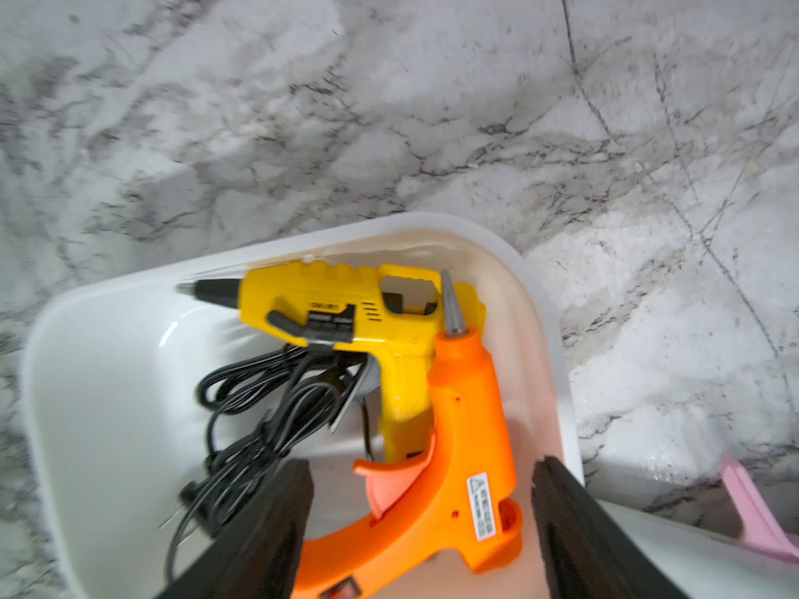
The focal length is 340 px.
Before grasping, the arm should get the white storage box seen at (126,342) into the image centre. Should the camera yaw right or left?
=> left
Should a rope on the white storage box seen at (126,342) be pulled rightwards to centre it in the frame?
=> yes
